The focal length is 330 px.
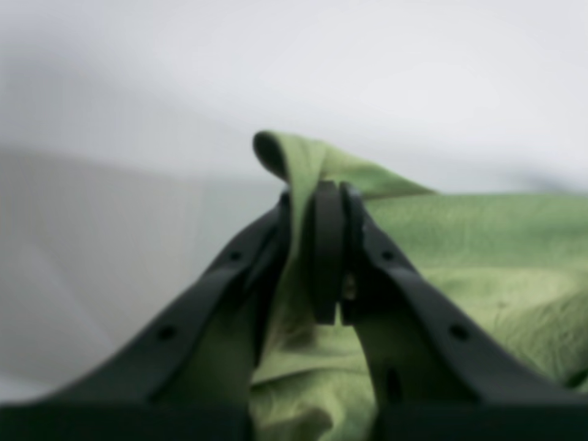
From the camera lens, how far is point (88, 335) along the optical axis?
203 mm

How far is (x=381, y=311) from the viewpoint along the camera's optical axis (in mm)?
82

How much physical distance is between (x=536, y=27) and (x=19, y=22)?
546mm

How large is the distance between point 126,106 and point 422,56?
28.3 centimetres

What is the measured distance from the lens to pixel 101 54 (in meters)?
0.240

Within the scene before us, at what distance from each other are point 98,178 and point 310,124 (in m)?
0.159

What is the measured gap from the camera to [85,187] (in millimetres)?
219

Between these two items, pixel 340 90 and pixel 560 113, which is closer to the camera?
pixel 340 90

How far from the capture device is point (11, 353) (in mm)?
191

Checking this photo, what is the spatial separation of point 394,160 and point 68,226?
25.2 centimetres

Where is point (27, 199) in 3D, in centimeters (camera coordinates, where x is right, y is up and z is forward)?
(-15.9, 1.3, 20.9)

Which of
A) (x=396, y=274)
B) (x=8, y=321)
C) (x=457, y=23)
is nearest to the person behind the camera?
(x=396, y=274)

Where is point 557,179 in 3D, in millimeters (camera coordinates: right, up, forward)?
(304, 48, 363)

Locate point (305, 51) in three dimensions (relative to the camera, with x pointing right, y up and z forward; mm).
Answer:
(11, 148, 292)

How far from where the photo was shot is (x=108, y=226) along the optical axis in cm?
21.9

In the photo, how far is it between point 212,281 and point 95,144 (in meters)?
0.195

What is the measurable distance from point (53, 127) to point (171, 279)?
12.2cm

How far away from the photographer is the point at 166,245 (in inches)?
8.92

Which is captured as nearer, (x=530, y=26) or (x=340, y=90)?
(x=340, y=90)

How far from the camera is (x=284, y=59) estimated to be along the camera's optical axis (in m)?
0.284

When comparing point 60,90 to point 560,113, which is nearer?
point 60,90

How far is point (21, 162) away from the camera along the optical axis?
0.694 feet

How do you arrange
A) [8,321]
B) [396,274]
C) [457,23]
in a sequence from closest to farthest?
[396,274] → [8,321] → [457,23]
